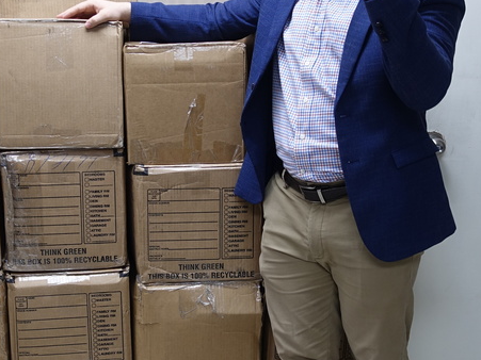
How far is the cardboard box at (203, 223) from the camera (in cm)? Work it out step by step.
Edge pixels: (132, 223), (261, 223)
Actual size: about 31.9 cm
Size in the image = 261 - 132 = 129 px
Focal length: about 800 px
Depth = focal length * actual size / size in the image = 800 * 31.9 / 129 = 197.8 cm
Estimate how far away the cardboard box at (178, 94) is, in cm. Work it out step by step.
Edge pixels: (186, 43), (186, 164)
Actual size: about 29.5 cm
Size in the image = 164 - 43 = 121 px
Depth = focal length * actual size / size in the image = 800 * 29.5 / 121 = 195.0 cm
